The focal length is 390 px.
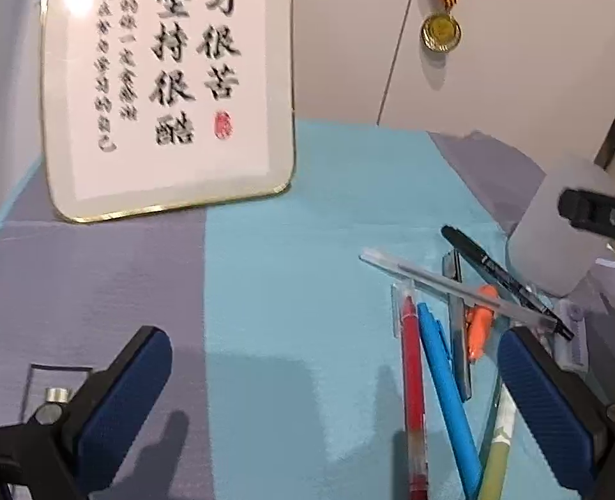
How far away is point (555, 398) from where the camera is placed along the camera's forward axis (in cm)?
7.3

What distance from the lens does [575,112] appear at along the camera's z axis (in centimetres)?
61.6

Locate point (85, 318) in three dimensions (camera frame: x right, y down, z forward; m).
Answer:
(-0.128, 0.041, 0.197)

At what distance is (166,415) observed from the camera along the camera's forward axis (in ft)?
0.553

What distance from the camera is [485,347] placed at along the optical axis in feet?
0.741

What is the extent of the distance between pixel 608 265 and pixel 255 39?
1.275 feet

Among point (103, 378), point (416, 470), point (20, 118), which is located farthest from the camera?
point (20, 118)

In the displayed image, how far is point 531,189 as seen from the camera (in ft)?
1.292

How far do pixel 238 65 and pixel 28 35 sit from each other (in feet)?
1.407

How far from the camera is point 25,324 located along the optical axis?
0.597 feet

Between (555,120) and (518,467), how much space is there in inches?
27.67

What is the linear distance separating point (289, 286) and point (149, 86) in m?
0.167

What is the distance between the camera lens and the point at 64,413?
7.0 cm

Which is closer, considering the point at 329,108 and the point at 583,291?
the point at 583,291

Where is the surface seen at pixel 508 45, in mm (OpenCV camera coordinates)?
(333, -341, 529)

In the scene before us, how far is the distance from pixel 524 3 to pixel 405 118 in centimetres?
29.8

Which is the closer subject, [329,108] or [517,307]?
[517,307]

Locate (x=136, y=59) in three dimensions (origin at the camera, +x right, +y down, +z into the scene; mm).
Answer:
(-121, -128, 229)

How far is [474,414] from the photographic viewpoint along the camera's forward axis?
0.624ft

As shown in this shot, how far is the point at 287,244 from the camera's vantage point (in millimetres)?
270

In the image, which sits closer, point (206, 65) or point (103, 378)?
point (103, 378)

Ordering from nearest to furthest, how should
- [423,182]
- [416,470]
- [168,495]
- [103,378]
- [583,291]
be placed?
[103,378]
[168,495]
[416,470]
[583,291]
[423,182]

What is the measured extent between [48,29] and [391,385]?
315mm
